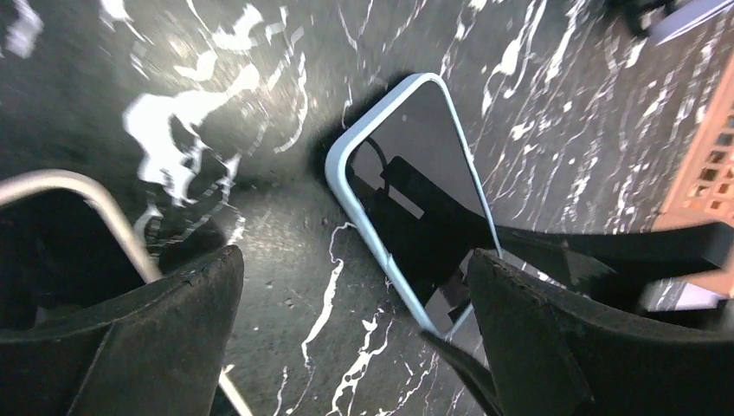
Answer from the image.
the point at 209,188 z-depth: 0.145 metres
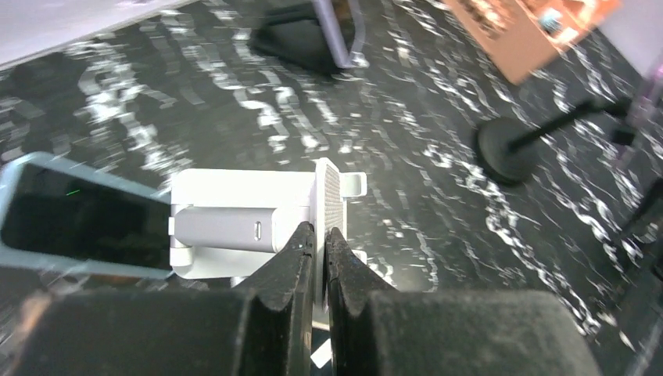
the point at 453,174 z-depth: 0.486 metres
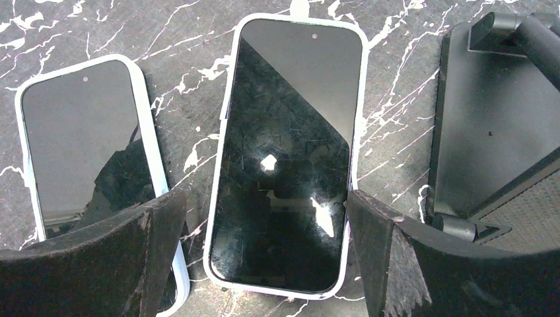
the point at 385,50 z-depth: 0.169 metres
